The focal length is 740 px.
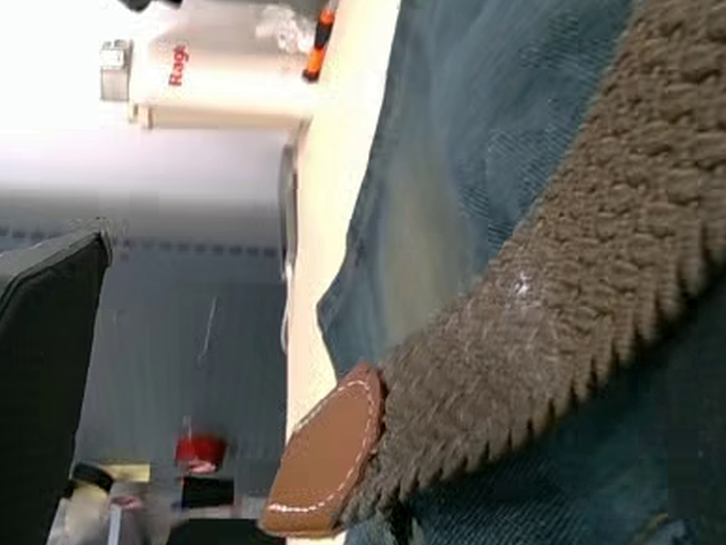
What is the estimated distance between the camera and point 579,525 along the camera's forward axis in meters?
0.108

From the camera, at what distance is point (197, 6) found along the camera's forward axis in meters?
0.762

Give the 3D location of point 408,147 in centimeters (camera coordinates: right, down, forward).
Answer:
(2.3, -6.4, 36.7)

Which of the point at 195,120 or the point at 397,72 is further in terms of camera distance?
the point at 195,120

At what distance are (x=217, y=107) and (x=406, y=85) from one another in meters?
0.426

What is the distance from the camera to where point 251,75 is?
746 mm

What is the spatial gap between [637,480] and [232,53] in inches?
28.58

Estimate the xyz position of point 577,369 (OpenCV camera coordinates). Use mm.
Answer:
(26, 12, 90)

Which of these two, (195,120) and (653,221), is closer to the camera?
(653,221)

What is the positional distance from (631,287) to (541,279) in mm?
17

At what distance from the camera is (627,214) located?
8.6cm

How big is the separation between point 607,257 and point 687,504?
0.028 m

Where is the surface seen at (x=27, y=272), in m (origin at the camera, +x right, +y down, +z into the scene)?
(-0.036, 0.000, 0.077)

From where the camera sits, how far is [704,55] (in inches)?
2.98

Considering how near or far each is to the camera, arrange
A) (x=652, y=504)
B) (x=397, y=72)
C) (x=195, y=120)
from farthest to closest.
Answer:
(x=195, y=120), (x=397, y=72), (x=652, y=504)

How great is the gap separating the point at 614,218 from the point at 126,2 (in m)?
0.678

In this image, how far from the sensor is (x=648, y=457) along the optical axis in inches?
3.90

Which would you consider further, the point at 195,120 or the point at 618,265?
the point at 195,120

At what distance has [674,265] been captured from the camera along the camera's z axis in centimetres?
8.0

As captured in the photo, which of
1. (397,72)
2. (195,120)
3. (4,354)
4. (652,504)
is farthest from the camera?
(195,120)

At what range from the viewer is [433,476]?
10.6 centimetres

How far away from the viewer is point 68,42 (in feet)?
2.628

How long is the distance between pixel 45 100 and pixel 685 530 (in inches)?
36.28
